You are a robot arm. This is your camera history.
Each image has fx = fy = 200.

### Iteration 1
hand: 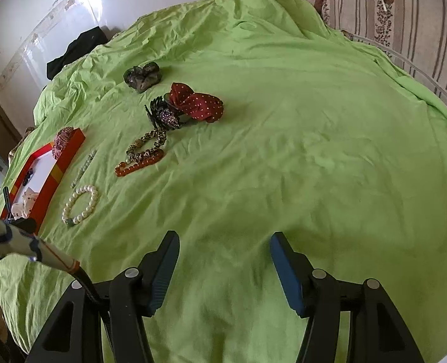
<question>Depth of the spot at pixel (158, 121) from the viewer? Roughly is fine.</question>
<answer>26 centimetres</answer>
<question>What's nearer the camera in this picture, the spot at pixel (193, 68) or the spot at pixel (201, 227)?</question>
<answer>The spot at pixel (201, 227)</answer>
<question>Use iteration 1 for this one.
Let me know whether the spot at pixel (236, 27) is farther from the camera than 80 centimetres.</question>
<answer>No</answer>

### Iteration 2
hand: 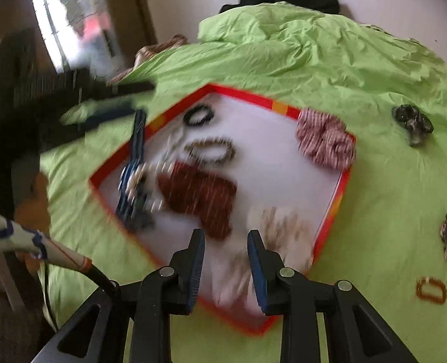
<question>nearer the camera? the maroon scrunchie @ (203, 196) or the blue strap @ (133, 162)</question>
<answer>The maroon scrunchie</answer>
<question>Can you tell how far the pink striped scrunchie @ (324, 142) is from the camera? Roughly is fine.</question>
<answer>20 centimetres</answer>
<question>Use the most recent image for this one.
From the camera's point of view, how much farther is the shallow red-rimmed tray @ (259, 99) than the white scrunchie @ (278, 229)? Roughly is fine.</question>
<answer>14 centimetres</answer>

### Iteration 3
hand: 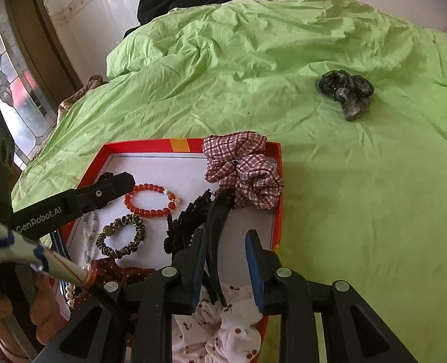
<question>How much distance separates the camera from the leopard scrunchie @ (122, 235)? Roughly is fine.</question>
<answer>19 centimetres</answer>
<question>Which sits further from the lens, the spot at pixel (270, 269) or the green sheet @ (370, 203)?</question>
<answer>The green sheet @ (370, 203)</answer>
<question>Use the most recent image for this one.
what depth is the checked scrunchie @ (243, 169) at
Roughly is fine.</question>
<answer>18 centimetres</answer>
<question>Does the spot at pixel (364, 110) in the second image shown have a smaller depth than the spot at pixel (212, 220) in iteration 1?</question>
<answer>No</answer>
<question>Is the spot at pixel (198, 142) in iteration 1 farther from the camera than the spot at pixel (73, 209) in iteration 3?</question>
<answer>Yes</answer>
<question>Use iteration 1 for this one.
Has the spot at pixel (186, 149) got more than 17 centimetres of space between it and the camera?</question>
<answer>Yes</answer>
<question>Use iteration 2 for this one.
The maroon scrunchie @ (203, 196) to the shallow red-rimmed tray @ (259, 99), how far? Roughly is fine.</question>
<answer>20 centimetres</answer>
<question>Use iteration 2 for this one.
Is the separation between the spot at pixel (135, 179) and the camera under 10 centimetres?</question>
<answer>No</answer>
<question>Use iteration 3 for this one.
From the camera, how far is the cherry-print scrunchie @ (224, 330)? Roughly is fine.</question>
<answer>9 centimetres</answer>
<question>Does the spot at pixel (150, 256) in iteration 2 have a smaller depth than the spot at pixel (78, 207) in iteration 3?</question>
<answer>No</answer>
